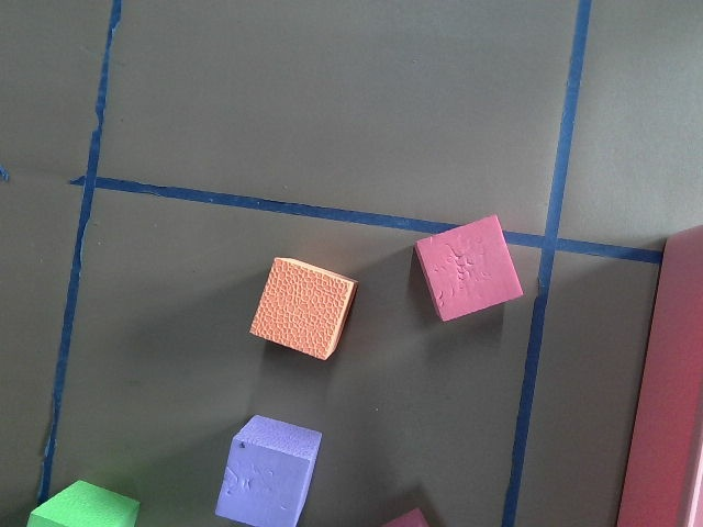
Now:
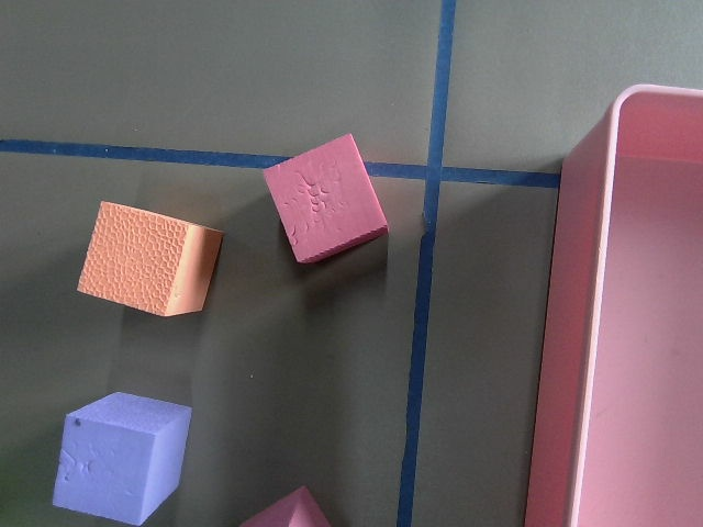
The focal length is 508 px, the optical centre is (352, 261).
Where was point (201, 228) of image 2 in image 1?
[353, 283]
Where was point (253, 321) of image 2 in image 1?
[380, 361]
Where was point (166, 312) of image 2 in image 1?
[326, 356]
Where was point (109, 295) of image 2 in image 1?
[277, 339]
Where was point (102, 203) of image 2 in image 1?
[276, 259]
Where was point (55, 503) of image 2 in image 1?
[217, 513]
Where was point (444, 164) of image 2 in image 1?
[559, 235]
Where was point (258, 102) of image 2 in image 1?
[396, 170]
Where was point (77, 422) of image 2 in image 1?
[242, 444]
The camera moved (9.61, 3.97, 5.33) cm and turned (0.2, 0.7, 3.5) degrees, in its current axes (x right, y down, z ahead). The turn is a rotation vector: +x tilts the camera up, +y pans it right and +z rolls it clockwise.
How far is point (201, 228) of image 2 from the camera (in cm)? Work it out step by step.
Match in image 1: (353, 283)
Lens distortion: small
Without the rotation = (353, 283) rotated by (-0.2, -0.7, -3.5) degrees = (348, 285)
Shift in x = 348 − 201 = 147 px
Pixels from centre = 348 − 352 = -4 px
Depth = (focal length × move right − pixels from centre × move ahead) ÷ shift = (508 × 9.61 − (-4) × 5.33) ÷ 147 = (4881.88 − (-21.32)) ÷ 147 = 4903.2 ÷ 147 = 33.4 cm
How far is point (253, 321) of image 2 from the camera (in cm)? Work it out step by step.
Match in image 1: (380, 361)
Lens distortion: small
Without the rotation = (380, 361) rotated by (-0.2, -0.7, -3.5) degrees = (380, 361)
Shift in x = 380 − 253 = 127 px
Pixels from centre = 380 − 352 = 28 px
Depth = (focal length × move right − pixels from centre × move ahead) ÷ shift = (508 × 9.61 − 28 × 5.33) ÷ 127 = (4881.88 − 149.24) ÷ 127 = 4732.64 ÷ 127 = 37.3 cm
